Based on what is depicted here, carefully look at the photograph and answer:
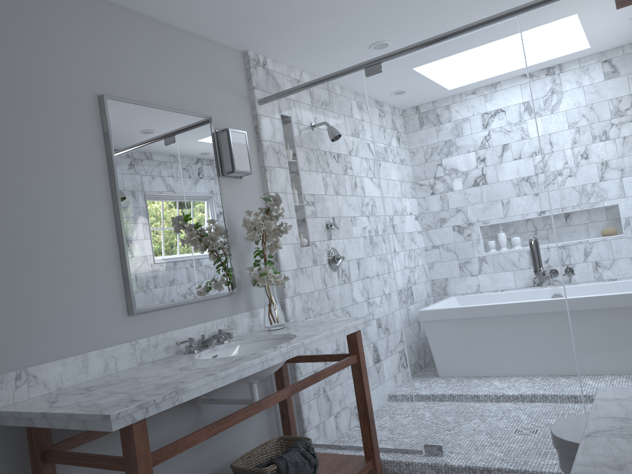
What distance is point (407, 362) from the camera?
20.2 ft

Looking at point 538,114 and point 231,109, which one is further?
point 538,114

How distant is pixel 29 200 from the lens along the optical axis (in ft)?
6.83

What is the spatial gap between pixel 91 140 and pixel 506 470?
95.0 inches

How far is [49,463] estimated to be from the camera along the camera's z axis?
1.89 meters

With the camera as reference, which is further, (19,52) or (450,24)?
(450,24)

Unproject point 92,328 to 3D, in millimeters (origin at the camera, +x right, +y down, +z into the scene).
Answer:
(-909, 370, 2223)

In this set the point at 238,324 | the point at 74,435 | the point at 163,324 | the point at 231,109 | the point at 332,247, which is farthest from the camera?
the point at 332,247

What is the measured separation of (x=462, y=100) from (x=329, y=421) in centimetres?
463

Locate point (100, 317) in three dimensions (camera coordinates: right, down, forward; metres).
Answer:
(-0.89, 0.33, 2.26)

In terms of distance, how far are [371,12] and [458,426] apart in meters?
3.53

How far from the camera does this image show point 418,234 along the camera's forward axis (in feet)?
23.2

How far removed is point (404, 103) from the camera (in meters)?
7.85

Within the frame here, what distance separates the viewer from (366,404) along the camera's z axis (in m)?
2.80

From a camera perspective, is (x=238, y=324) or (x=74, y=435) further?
(x=238, y=324)

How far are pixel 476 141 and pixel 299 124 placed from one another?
2336 millimetres

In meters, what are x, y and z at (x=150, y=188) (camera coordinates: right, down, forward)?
(-0.77, -0.23, 2.56)

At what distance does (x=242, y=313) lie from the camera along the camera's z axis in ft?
9.77

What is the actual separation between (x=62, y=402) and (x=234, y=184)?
5.27ft

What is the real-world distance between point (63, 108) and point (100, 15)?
54cm

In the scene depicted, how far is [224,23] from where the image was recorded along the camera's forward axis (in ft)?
9.68

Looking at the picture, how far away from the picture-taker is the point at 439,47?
6.86 meters

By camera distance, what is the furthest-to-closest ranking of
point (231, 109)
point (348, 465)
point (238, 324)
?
point (231, 109), point (238, 324), point (348, 465)
